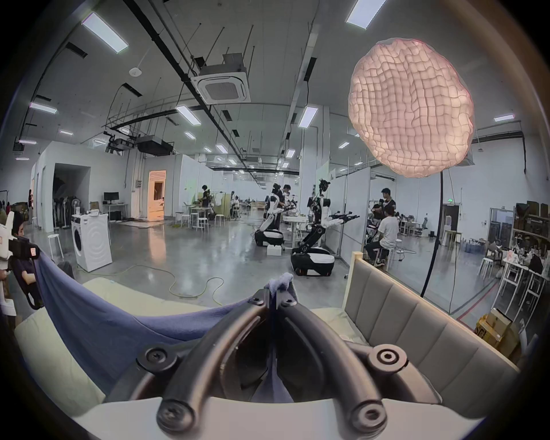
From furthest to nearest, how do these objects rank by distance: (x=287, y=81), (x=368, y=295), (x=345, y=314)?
(x=287, y=81) → (x=345, y=314) → (x=368, y=295)

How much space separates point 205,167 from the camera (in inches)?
261.32

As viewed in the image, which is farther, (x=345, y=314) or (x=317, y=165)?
(x=317, y=165)

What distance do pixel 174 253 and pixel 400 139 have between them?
377.4 cm

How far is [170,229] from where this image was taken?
4.68 metres

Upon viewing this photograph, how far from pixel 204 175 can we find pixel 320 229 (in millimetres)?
6104

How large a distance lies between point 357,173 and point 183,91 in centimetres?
487.4

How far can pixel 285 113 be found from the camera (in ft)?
17.84

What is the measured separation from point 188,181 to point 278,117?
15.470ft

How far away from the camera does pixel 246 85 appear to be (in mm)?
2283

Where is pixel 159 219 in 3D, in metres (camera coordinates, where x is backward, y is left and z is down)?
(-5.882, 4.999, -0.018)

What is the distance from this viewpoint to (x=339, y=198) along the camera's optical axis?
3.44 metres

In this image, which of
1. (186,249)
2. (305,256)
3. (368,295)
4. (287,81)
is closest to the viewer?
(368,295)

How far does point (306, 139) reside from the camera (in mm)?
5555

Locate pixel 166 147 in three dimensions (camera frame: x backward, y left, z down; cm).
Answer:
(-539.9, 459.1, -303.9)

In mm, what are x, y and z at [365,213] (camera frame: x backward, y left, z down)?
(-2250, -1392, -99)

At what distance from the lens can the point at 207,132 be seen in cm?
607.2

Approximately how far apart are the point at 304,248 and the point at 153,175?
7.30 m

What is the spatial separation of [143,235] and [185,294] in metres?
3.52

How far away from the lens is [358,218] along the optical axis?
2.51 meters

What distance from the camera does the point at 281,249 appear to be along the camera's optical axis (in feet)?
11.15

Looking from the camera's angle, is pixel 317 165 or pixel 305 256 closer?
pixel 305 256

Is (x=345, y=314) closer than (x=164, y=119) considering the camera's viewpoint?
Yes
